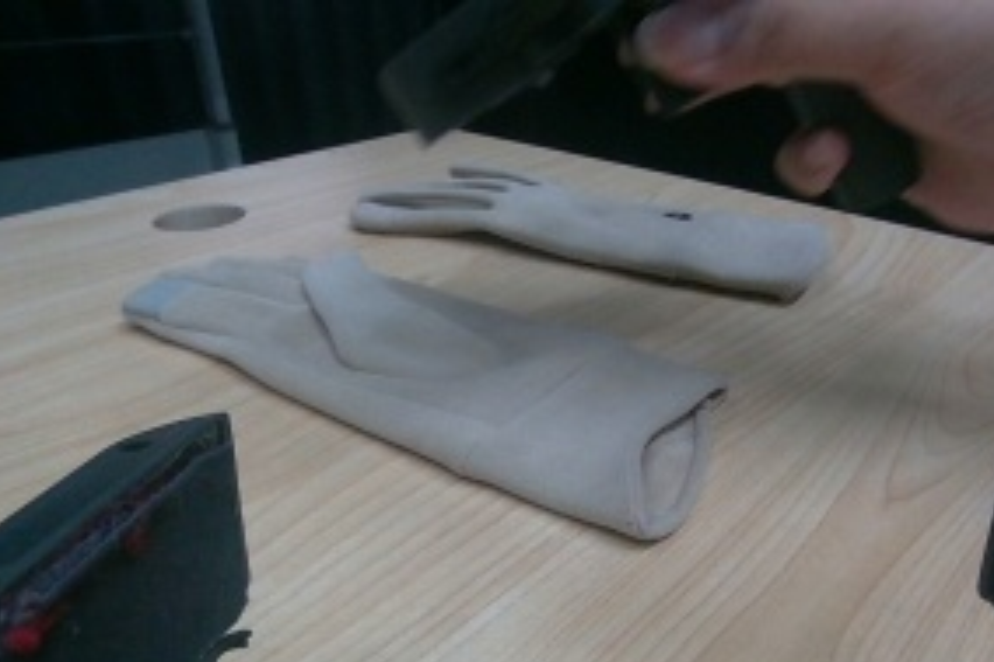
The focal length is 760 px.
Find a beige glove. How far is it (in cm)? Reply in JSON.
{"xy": [736, 253], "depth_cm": 34.7}
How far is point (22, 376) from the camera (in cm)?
27.3
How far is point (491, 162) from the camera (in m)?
0.535
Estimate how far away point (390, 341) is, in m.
0.281
